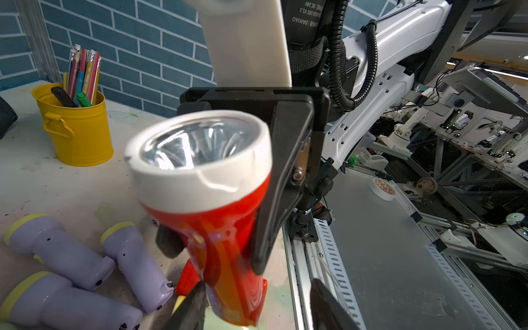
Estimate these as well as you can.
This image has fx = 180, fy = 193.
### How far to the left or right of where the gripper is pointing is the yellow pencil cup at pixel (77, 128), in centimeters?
31.2 centimeters left.

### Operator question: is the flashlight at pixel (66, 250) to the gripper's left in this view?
Yes.

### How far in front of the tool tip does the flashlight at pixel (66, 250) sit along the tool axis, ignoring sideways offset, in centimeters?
Around 10.3 centimeters.

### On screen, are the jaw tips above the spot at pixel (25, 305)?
Yes.

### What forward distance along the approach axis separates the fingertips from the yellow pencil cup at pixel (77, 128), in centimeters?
Around 25.9 centimeters.

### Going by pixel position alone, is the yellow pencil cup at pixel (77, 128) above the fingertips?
Yes.

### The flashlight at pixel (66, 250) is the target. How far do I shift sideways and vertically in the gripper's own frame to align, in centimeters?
23.7 centimeters left, then 9.1 centimeters down.

